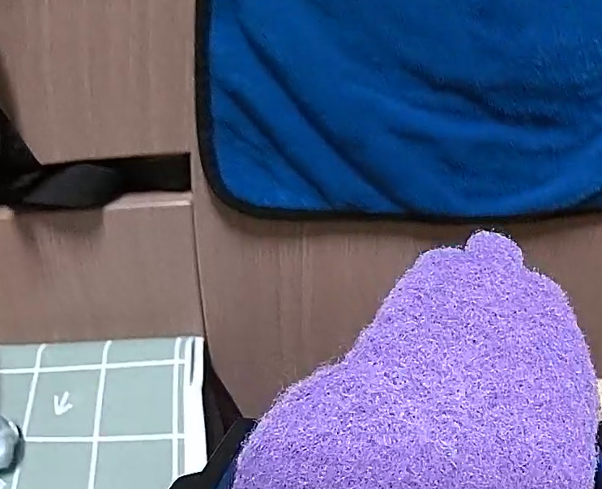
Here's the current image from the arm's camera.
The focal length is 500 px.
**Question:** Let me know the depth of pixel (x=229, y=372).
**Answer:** 34.8 cm

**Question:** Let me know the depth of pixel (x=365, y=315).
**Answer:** 33.8 cm

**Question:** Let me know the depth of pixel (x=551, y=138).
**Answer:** 27.6 cm

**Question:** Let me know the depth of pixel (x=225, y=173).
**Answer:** 26.6 cm

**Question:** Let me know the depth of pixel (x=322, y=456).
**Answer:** 8.3 cm

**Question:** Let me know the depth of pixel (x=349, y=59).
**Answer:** 24.2 cm

